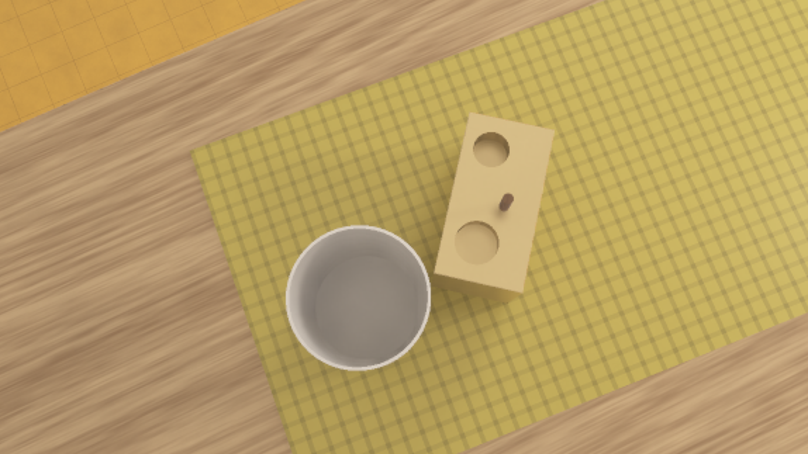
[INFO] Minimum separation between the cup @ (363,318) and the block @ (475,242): 0.4 cm
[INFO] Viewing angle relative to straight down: 10°
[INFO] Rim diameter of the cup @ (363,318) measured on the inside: 8.2 cm
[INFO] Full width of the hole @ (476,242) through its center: 2.7 cm
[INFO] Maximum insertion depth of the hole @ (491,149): 1.5 cm
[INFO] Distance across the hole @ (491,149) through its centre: 2.3 cm
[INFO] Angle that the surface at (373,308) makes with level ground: 0°
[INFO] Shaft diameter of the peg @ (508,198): 0.6 cm
